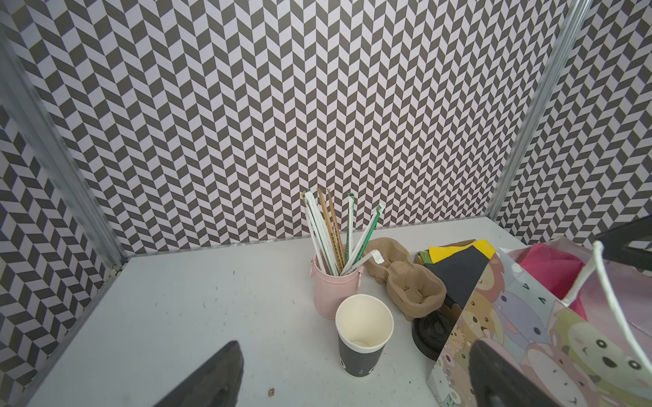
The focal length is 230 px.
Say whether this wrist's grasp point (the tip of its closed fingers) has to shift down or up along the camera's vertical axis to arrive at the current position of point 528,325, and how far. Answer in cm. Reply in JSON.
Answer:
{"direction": "down", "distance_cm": 4.0}

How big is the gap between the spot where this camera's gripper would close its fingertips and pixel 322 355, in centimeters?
36.0

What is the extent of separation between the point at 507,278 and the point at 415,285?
0.952ft

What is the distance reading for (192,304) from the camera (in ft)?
1.539

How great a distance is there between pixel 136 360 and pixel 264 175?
1.361 feet

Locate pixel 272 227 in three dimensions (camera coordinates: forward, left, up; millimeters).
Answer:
(668, 230, -15)

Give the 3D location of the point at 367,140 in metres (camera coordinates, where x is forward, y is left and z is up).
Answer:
(0.632, -0.051, 0.214)

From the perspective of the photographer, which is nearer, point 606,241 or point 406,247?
point 606,241

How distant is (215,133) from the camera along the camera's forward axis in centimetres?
51.9

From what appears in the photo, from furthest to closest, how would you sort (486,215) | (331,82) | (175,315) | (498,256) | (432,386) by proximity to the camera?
(486,215), (331,82), (175,315), (432,386), (498,256)

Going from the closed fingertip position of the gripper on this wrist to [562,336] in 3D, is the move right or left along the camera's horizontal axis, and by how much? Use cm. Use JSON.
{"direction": "right", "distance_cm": 17.8}

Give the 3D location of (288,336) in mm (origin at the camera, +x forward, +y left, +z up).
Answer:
(429, 119, -202)

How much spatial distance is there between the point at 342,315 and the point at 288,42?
0.522 m

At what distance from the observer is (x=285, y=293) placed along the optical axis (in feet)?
1.670

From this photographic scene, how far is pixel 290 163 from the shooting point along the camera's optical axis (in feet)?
1.969

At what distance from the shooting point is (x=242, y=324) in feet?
1.451

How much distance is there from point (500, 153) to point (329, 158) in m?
0.614

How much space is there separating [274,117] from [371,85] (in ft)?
0.825

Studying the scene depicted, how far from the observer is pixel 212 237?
634 millimetres

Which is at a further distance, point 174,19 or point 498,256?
point 174,19

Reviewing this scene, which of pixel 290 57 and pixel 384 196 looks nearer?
pixel 290 57

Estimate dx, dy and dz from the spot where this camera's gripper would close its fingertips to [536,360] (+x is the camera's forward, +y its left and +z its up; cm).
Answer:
(11.9, -17.5, -6.9)

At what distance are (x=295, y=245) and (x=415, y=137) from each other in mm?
461

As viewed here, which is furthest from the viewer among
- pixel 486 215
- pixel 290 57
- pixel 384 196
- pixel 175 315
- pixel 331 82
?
pixel 486 215

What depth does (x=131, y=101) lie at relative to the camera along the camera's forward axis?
0.452 meters

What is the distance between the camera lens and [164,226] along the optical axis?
23.04 inches

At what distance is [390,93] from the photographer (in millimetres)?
591
